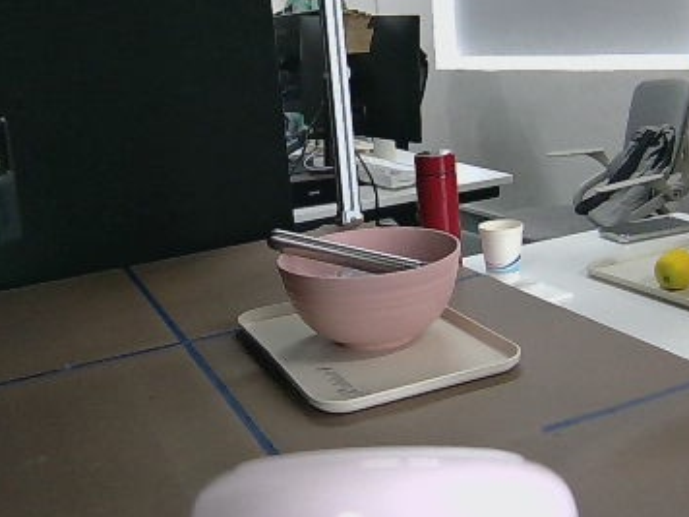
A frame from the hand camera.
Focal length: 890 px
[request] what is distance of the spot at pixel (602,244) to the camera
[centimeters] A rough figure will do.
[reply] The spot at pixel (602,244) sits about 162 centimeters away.
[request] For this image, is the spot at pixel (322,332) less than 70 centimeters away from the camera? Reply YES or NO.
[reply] NO
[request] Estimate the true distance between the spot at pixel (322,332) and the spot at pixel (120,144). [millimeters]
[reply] Just about 609 millimeters.
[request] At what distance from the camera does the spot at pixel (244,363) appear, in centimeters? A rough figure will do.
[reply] The camera is 96 centimeters from the spot at pixel (244,363).
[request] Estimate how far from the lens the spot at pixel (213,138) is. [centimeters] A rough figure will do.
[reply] It's about 144 centimeters away.
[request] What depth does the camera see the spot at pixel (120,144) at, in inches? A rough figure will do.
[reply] I'd say 54 inches.
